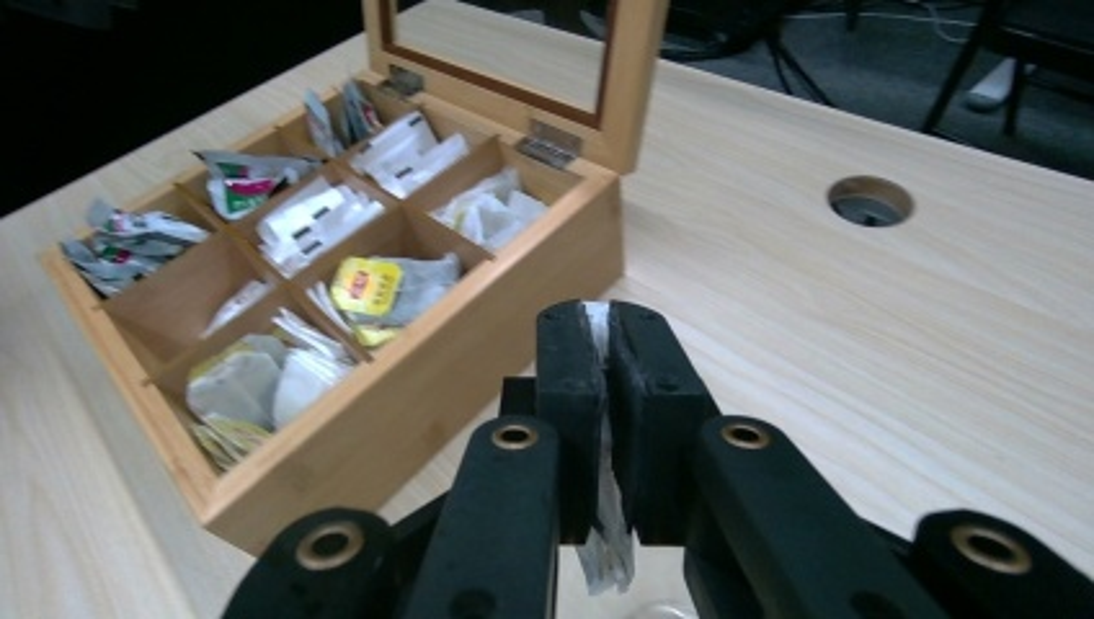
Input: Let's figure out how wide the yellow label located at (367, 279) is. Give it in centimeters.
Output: 3.0 cm
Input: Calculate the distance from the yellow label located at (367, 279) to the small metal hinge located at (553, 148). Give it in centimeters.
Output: 12.0 cm
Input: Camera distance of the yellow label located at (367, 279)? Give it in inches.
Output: 10.7 in
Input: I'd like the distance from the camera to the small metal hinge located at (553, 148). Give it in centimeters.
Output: 30.2 cm
